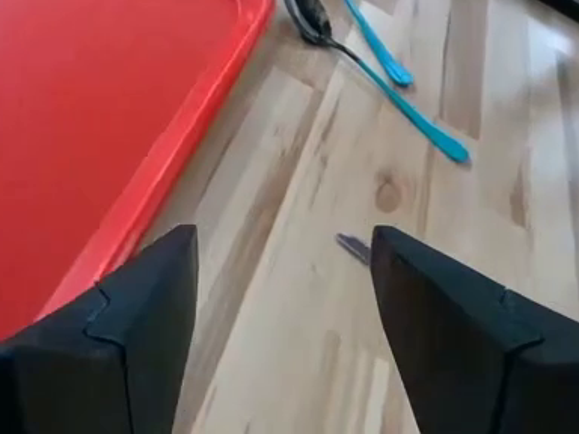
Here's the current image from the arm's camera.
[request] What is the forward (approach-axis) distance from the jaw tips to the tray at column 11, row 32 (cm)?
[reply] 20.4cm ahead.
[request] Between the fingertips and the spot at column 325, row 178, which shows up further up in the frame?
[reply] The spot at column 325, row 178 is further up in the frame.
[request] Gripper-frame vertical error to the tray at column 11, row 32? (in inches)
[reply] It's 1.3in up in the gripper's frame.
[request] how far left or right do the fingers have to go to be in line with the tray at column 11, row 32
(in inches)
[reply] Around 6.0in left.
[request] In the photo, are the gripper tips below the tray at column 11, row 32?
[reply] Yes.
